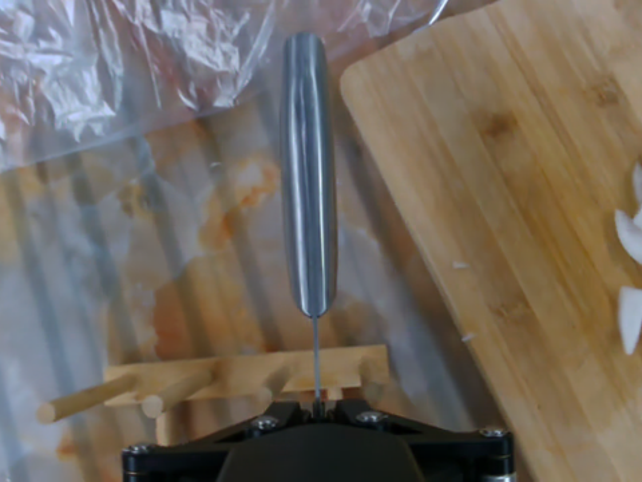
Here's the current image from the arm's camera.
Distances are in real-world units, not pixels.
Work out how far the spot at pixel (111, 332) is from the spot at pixel (177, 287). No need to be exact.
Answer:
0.05 metres
Please report the distance between the lens and the spot at pixel (558, 461). No need to be exact.
Answer:
0.32 metres
Let me know the depth of the spot at pixel (71, 208). No need to be exact.
Answer:
0.36 metres
What depth would a depth sensor at the camera report for the spot at pixel (99, 320)? No need to be exact.
Answer:
0.36 metres
